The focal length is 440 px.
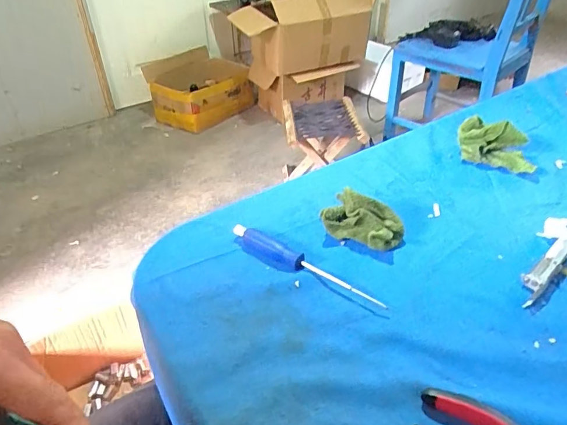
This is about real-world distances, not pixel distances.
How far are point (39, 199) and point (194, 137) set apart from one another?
2.406 ft

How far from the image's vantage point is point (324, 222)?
49.0 cm

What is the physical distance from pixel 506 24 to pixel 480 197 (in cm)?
118.7

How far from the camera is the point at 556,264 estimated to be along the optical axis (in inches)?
17.45

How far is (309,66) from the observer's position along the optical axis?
2001 millimetres

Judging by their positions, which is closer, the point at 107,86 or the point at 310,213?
the point at 310,213

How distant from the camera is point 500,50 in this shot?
150.3cm

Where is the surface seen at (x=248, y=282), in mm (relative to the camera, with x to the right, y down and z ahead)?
(-36, 72, 453)

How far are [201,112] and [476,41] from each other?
1.283m

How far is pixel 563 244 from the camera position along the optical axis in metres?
0.468

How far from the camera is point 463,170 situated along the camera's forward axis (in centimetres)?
62.2

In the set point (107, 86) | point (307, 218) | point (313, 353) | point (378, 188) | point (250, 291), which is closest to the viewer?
point (313, 353)

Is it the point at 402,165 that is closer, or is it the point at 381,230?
the point at 381,230

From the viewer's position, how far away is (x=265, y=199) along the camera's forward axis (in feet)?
1.849

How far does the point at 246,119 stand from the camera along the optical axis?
7.513 feet

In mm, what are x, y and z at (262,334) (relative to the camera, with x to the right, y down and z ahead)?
(-19, 112, 400)

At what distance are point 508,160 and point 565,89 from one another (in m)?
0.351

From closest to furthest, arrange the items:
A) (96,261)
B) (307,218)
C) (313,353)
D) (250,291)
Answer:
(313,353), (250,291), (307,218), (96,261)

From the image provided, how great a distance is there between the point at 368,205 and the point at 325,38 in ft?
5.447

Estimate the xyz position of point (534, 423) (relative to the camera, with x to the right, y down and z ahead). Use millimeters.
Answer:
(188, 158, 327)

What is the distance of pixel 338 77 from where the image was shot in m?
2.189

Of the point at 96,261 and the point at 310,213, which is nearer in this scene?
the point at 310,213

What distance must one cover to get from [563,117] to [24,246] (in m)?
1.635
